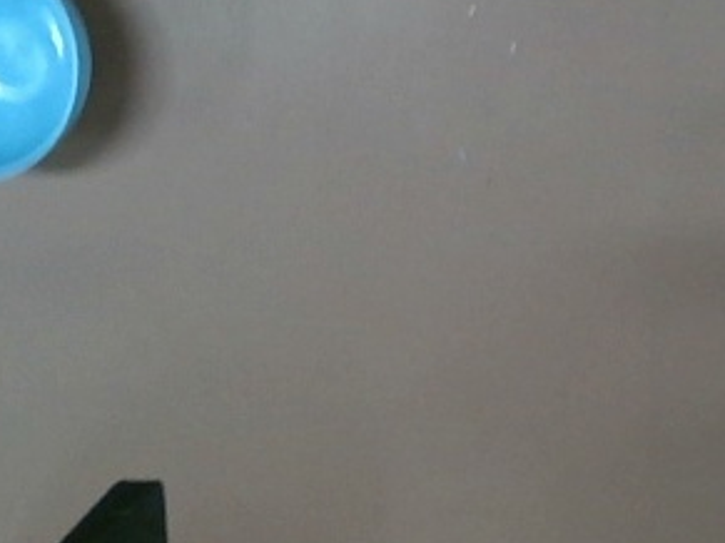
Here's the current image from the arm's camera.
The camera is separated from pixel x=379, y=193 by 59.8cm.
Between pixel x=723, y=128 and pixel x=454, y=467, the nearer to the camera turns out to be pixel x=723, y=128.
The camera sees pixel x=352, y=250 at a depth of 61.1cm.
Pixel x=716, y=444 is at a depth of 59.3cm.
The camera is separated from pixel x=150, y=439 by 67.0cm.
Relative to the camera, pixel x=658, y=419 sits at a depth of 59.6cm.
